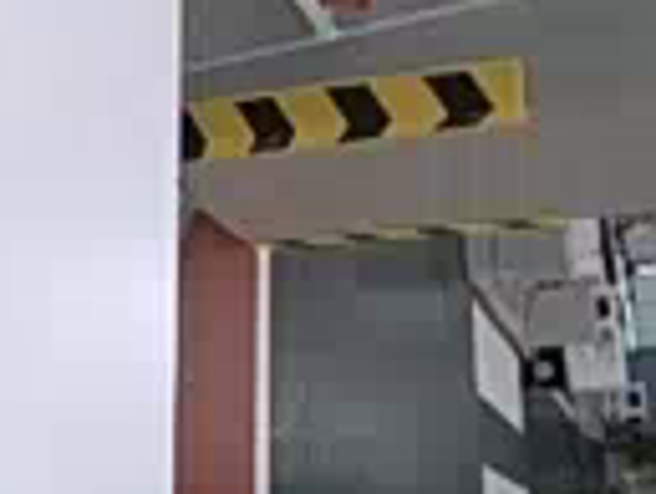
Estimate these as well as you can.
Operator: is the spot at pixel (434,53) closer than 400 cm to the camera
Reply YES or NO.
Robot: YES
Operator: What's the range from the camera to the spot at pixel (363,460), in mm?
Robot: around 3989 mm
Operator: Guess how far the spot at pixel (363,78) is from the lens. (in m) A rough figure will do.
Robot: around 2.16 m
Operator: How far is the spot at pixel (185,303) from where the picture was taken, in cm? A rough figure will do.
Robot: around 258 cm
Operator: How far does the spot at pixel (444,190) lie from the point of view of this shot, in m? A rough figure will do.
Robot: around 2.54 m
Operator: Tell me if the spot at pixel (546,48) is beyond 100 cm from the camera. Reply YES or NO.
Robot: YES
